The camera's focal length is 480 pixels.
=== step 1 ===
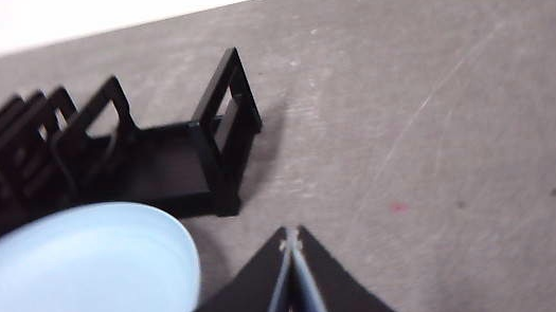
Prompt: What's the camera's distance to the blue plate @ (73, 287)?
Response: I'd estimate 32.2 centimetres.

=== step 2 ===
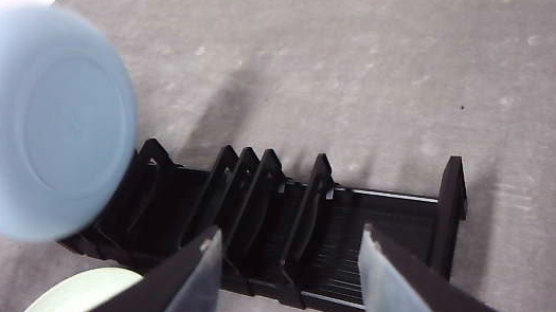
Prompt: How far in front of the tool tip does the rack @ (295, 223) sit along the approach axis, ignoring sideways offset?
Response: Approx. 20.6 centimetres.

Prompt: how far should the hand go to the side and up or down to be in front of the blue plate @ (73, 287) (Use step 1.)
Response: Approximately 14.6 centimetres to the left and 13.2 centimetres down.

